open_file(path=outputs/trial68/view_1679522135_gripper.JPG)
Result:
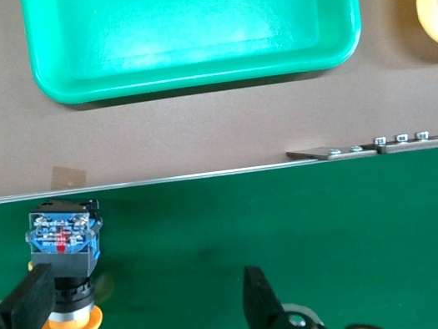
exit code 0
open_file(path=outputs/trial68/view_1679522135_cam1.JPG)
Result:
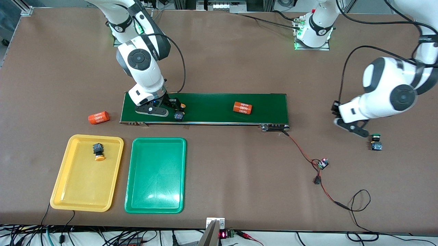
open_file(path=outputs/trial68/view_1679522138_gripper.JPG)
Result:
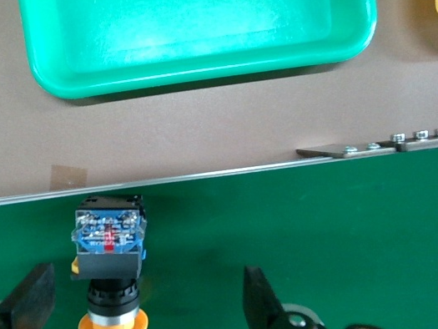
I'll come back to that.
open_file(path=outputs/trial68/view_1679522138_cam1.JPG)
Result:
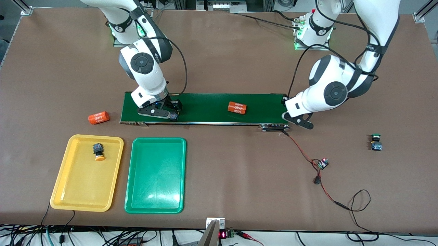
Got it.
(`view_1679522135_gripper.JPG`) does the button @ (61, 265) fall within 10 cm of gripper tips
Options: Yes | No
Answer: Yes
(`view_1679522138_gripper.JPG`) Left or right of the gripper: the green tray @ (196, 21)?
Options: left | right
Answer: right
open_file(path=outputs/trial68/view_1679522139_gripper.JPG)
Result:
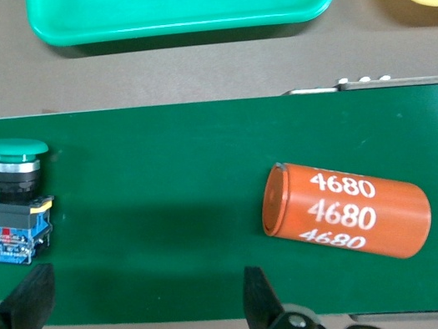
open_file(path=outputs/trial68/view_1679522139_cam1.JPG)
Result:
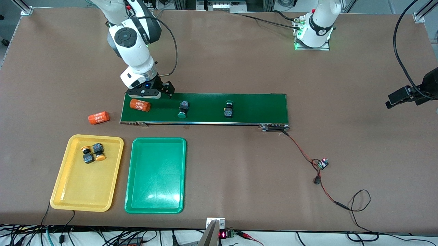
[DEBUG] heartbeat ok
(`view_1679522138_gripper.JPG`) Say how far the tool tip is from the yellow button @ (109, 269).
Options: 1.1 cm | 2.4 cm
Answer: 2.4 cm
